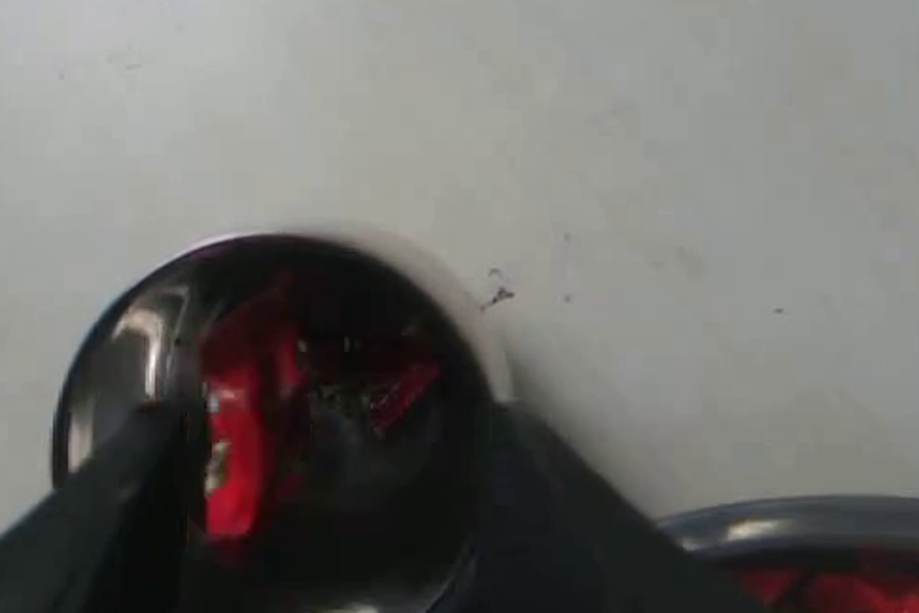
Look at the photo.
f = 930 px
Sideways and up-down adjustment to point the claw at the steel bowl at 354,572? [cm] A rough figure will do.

0 cm to the right and 4 cm down should do it.

